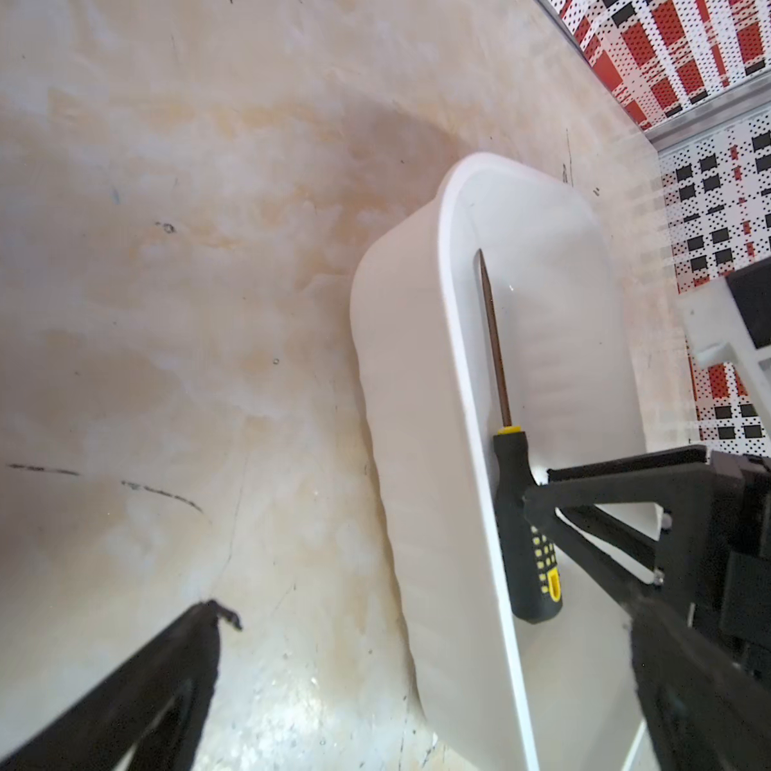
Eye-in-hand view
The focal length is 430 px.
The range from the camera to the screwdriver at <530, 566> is 0.221 m.
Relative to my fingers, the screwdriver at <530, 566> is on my right.
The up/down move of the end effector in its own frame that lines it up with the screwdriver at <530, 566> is 0.091 m down.
